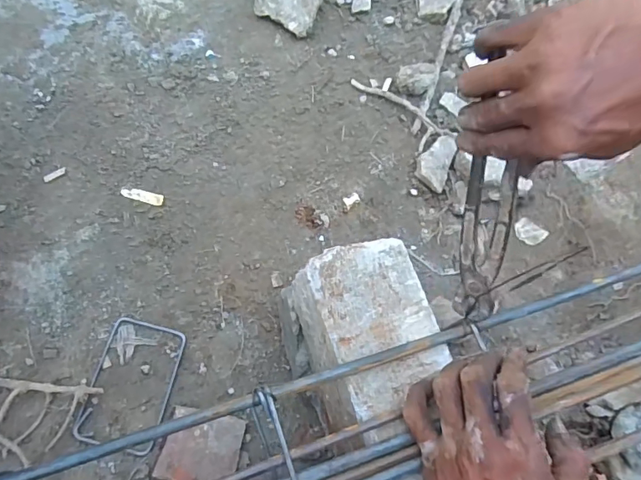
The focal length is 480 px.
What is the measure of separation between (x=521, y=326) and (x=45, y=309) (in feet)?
2.011

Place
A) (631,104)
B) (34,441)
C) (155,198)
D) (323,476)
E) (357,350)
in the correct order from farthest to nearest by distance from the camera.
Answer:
(155,198) → (34,441) → (357,350) → (323,476) → (631,104)

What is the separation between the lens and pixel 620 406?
620 millimetres

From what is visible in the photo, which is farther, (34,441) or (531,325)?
(531,325)

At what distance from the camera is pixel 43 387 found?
0.539 metres

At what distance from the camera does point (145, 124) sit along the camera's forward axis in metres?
0.682

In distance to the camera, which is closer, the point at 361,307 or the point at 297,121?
the point at 361,307

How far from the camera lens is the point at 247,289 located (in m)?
0.624

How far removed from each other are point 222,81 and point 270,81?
0.074m

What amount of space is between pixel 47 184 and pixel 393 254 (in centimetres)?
47.8

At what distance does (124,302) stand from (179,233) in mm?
114

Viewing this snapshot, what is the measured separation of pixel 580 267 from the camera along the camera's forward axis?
2.233 ft

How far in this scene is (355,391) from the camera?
1.352 ft

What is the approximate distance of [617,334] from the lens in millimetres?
656

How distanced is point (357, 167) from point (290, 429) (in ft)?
1.219

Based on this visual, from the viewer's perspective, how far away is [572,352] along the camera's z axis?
65.0 cm

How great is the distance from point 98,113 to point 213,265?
0.291 meters

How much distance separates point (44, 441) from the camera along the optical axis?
20.66 inches

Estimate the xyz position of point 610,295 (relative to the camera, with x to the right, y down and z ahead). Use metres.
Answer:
(0.380, 0.072, 0.675)

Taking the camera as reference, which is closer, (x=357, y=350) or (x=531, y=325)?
(x=357, y=350)

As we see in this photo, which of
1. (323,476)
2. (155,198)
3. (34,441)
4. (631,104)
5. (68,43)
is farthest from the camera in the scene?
(68,43)

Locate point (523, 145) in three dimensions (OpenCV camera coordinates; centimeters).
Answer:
(12.8, -6.0, 31.8)

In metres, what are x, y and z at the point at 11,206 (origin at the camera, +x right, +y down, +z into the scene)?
(-0.412, -0.044, 0.606)
